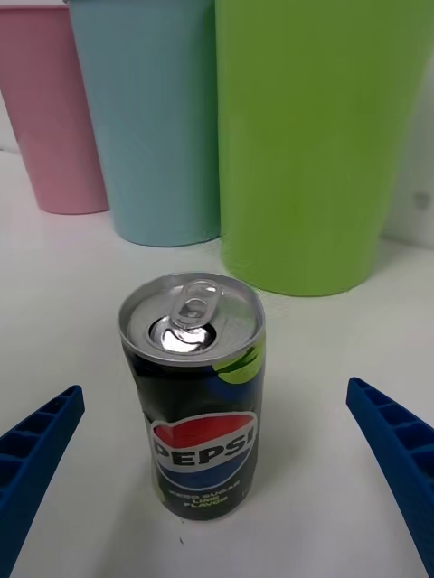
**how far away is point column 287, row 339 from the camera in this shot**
Around 26.6cm.

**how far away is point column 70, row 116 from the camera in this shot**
Around 40.5cm.

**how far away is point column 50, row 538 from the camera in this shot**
Around 15.7cm.

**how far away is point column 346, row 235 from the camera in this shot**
Around 28.1cm.

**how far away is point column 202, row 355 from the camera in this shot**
Around 11.0cm.

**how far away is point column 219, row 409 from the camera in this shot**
Around 12.0cm.

